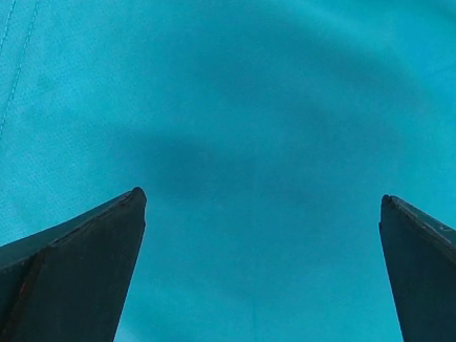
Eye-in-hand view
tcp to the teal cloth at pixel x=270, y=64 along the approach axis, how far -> around 3.2 in
